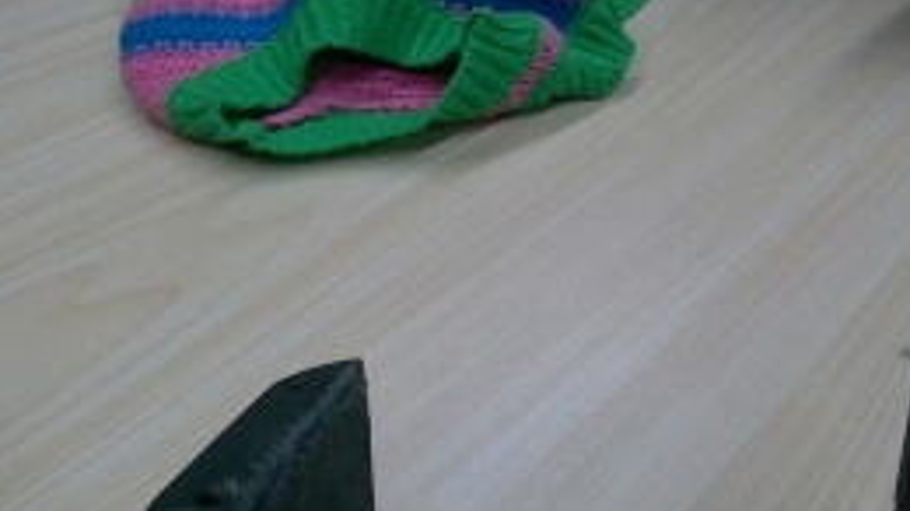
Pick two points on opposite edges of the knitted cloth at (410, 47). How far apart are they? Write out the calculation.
Real span ≈ 15.6 cm
Edge pixels: (124, 47), (631, 47)
Span in the image = 631 − 124 = 507 px
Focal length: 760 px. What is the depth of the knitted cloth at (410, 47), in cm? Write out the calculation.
Distance from the camera = focal length × real span / span in the image = 760 × 15.6 / 507 = 23.4 cm
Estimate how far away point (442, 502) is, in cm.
15.6
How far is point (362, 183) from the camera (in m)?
0.216
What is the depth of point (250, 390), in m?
0.170
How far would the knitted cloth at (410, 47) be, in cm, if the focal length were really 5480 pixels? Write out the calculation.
Distance from the camera = focal length × real span / span in the image = 5480 × 15.6 / 507 = 168.6 cm
